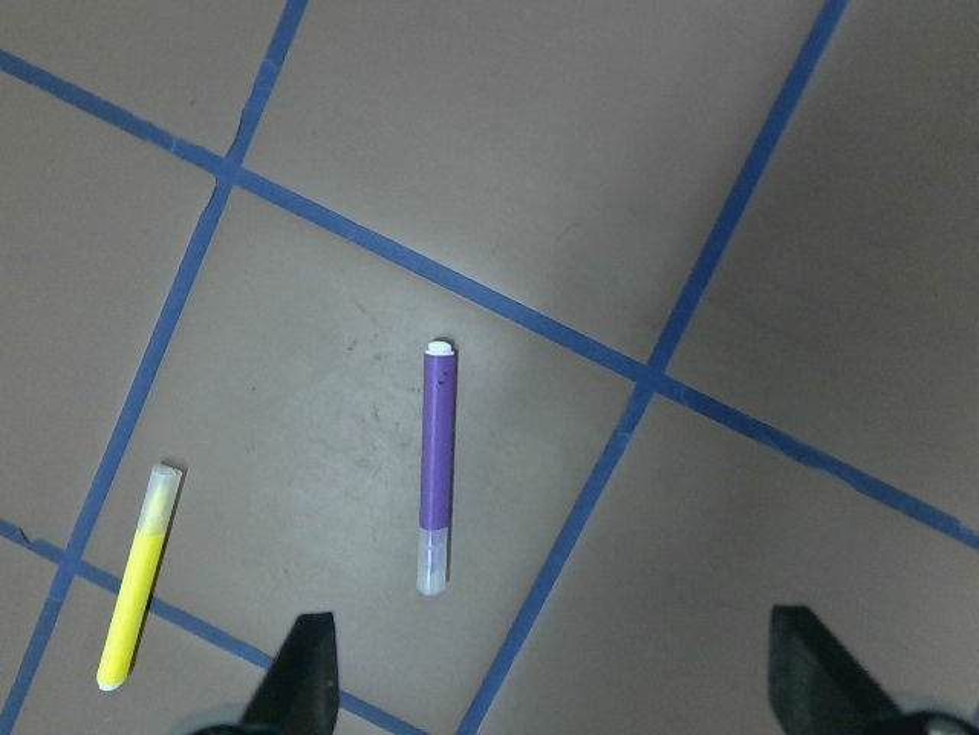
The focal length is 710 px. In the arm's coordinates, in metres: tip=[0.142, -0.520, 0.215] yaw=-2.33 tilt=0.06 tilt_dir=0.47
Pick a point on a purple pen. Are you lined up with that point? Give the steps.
Purple pen: at (439, 356)
Where the gripper would land: (541, 440)
Error right in the picture ≈ -0.051 m
Error up in the picture ≈ 0.047 m
Picture right, in the arm's axes = (cos(yaw), sin(yaw)) = (cos(-2.33), sin(-2.33)) = (-0.688, -0.725)
Picture up, in the arm's axes = (-sin(yaw), cos(yaw)) = (0.725, -0.688)
Move = error right × picture right + error up × picture up = -0.051 × (-0.688, -0.725) + 0.047 × (0.725, -0.688) = (0.069, 0.005) m
Goal = tip + move = (0.142, -0.520) + (0.069, 0.005) = (0.211, -0.515) m
Length of the move = √(0.069² + 0.005²) = 0.069 m
Lined up (within 0.02 m)? 0.069 ≥ 0.02, so no
